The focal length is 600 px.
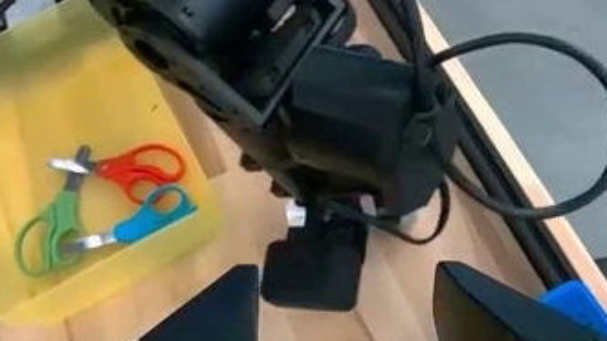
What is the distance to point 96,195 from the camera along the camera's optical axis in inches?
20.50

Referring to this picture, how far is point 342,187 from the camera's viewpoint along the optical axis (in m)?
0.356

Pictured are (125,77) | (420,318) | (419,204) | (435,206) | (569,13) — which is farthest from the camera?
(569,13)

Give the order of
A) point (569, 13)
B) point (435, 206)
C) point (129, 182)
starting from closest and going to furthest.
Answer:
point (435, 206)
point (129, 182)
point (569, 13)

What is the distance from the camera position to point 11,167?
54.6cm

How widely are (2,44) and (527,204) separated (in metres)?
0.482

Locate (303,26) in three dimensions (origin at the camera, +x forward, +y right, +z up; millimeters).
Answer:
(279, 0, 66)

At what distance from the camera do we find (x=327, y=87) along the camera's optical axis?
26.8 cm

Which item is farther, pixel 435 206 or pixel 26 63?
pixel 26 63

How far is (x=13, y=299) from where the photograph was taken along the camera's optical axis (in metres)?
0.469

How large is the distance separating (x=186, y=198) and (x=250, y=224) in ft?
0.191

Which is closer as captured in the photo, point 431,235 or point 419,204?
point 419,204

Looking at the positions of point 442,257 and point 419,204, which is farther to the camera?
point 442,257

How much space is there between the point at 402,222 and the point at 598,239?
3.263ft

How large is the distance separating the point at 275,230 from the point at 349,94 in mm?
241

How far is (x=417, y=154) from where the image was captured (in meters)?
0.272

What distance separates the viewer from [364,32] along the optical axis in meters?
0.564

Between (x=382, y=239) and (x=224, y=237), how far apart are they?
12.8 cm

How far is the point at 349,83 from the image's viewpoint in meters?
0.265

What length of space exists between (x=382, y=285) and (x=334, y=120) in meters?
0.223

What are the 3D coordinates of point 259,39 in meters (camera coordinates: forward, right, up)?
(0.275, -0.020, 0.060)

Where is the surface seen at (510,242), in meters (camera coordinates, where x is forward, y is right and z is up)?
(0.458, 0.160, -0.056)

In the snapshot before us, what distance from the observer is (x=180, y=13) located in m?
0.243
